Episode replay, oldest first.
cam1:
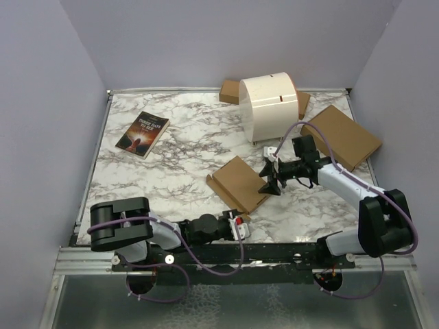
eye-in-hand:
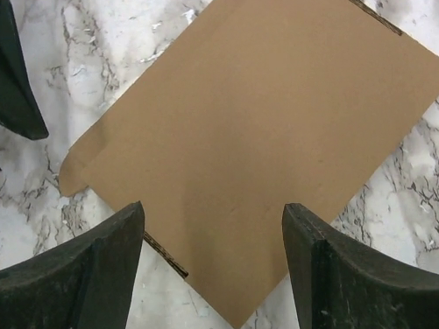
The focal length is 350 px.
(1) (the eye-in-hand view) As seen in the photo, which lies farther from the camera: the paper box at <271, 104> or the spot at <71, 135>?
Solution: spot at <71, 135>
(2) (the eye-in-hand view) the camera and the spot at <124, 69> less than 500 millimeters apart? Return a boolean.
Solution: true
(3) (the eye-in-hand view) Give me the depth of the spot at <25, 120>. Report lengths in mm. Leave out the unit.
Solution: 182
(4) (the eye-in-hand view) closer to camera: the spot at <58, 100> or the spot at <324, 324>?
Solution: spot at <324, 324>
